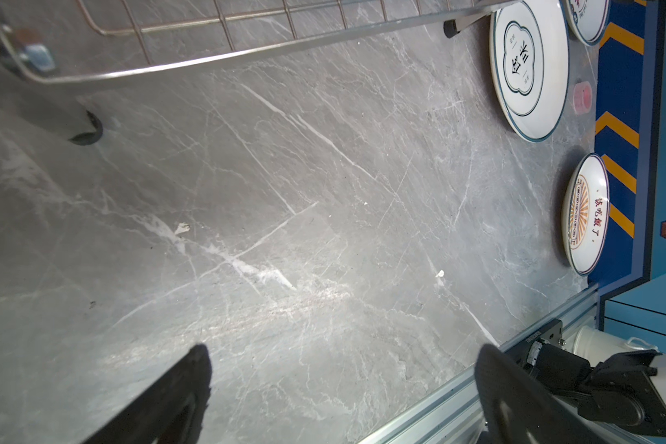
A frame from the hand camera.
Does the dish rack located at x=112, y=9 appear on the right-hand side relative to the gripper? No
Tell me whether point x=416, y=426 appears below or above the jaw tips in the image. Below
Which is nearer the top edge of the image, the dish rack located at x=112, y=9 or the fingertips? The dish rack located at x=112, y=9
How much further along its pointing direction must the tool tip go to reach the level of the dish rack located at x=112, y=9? 10.7 cm
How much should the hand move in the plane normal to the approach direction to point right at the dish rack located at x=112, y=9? 11.7 cm left, 10.8 cm up
